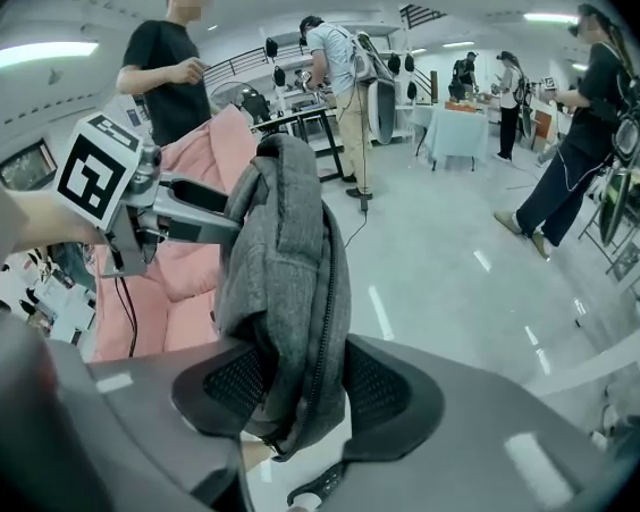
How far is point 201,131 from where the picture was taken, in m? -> 0.427
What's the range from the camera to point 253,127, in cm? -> 130.6
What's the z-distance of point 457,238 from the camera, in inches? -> 38.6
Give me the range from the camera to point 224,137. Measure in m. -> 0.422
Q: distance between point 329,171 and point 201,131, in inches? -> 67.6
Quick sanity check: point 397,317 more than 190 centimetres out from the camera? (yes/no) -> No.
